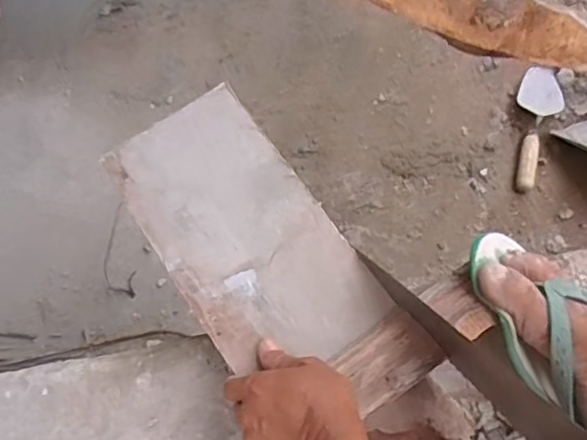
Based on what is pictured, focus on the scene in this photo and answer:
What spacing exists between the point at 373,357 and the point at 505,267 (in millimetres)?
133

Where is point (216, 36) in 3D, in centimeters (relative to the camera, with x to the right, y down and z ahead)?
(-15.5, -36.6, 118.4)

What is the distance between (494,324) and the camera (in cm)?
48.9

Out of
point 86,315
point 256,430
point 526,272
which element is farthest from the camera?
point 86,315

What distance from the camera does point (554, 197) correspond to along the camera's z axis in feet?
3.61

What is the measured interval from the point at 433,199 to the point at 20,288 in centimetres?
76.7

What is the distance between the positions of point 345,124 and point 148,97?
385mm

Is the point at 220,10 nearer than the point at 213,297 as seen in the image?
No

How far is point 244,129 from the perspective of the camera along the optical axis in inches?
22.38

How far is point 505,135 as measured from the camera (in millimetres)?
1138

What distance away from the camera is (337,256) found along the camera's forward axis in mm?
541

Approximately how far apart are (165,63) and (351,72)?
0.37 m

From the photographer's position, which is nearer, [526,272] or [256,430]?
[256,430]

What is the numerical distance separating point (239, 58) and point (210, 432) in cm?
80.6

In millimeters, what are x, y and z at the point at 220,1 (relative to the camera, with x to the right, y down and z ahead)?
(-148, -444, 1206)

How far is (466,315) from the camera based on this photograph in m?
0.49

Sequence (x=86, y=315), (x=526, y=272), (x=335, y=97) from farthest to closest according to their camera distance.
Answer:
(x=335, y=97), (x=86, y=315), (x=526, y=272)

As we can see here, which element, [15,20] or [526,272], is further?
[15,20]

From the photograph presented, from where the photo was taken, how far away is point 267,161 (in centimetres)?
55.9

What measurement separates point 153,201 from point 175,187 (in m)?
0.02

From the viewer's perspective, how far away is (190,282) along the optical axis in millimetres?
529

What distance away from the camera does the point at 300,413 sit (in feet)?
1.45

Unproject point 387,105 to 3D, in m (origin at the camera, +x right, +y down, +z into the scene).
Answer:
(0.185, -0.226, 1.163)
